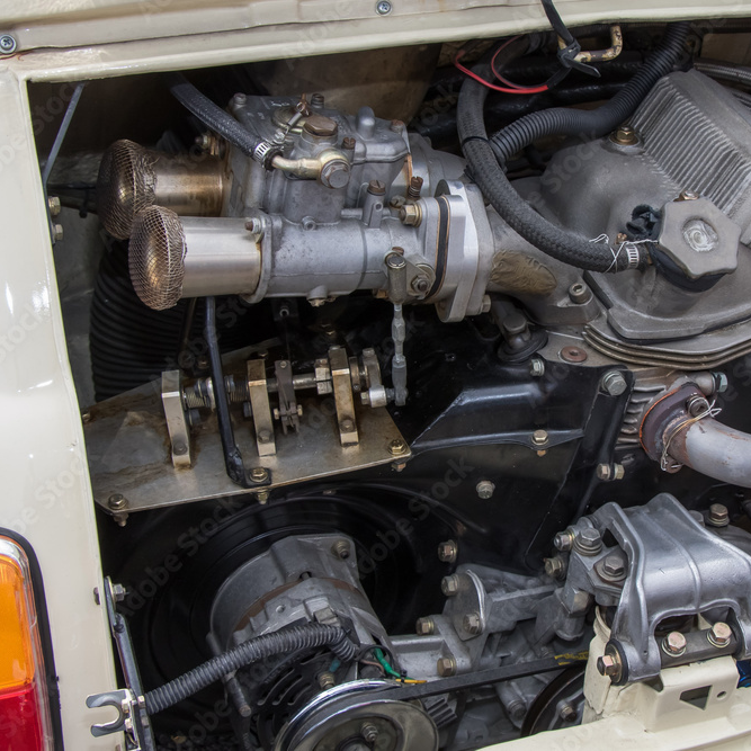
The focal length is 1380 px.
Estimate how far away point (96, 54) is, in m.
0.76
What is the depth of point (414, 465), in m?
0.95
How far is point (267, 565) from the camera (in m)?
0.97
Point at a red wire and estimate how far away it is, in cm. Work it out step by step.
Location: (493, 85)
Edge pixels: (454, 62), (546, 90)
Size in the image = sqrt((546 - 454)^2 + (90 - 62)^2) = 96 px
Physical size ≈ 6.7 cm
Distance from the camera = focal length * physical size / size in the image = 1380 * 6.7 / 96 = 96.3 cm
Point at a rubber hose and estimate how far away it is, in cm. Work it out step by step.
Location: (249, 658)
Edge pixels: (145, 696), (341, 628)
Size in the image = sqrt((341 - 145)^2 + (696 - 628)^2) = 207 px
Physical size ≈ 12.8 cm
Distance from the camera = focal length * physical size / size in the image = 1380 * 12.8 / 207 = 85.3 cm
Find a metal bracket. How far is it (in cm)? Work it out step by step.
Location: (260, 407)
Edge pixels: (253, 360), (267, 455)
Size in the image = sqrt((267 - 253)^2 + (455 - 360)^2) = 96 px
Physical size ≈ 6.4 cm
Distance from the camera = focal length * physical size / size in the image = 1380 * 6.4 / 96 = 92.0 cm
